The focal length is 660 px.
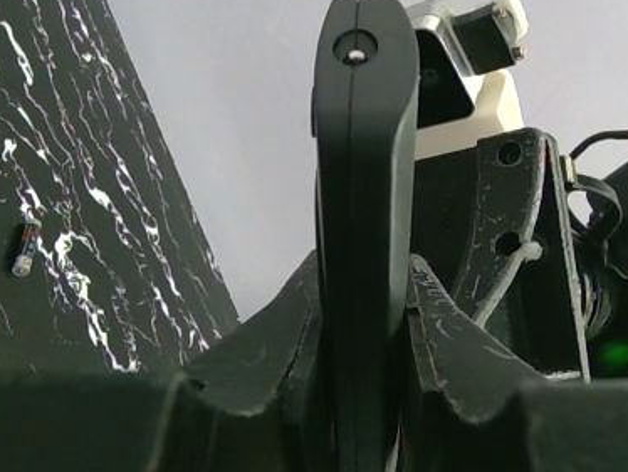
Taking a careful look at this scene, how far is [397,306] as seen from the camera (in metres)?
0.10

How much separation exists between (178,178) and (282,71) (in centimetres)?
17.4

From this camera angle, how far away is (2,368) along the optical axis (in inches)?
15.72

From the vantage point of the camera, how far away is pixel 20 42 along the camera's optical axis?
1.729 feet

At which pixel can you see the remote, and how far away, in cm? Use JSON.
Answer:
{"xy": [366, 246], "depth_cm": 8.4}

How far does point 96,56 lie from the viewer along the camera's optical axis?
646mm

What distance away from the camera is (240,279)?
31.67 inches

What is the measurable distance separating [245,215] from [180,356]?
24.3 cm

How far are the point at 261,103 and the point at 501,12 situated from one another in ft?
1.84

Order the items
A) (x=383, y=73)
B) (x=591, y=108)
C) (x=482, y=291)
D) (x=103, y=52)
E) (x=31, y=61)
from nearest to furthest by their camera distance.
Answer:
(x=383, y=73) → (x=482, y=291) → (x=31, y=61) → (x=103, y=52) → (x=591, y=108)

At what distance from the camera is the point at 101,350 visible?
0.50 metres

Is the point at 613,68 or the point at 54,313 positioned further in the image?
the point at 613,68

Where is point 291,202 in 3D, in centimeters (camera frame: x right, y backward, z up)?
(-2.6, -79.3, 4.1)

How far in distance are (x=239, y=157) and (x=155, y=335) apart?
283mm

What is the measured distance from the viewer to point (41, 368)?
0.43m

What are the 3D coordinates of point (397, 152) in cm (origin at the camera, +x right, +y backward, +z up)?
(1.0, -7.6, 1.0)

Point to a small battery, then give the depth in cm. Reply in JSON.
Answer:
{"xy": [24, 254], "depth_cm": 43.9}

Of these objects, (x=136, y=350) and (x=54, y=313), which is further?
(x=136, y=350)

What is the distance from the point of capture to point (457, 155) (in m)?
0.23
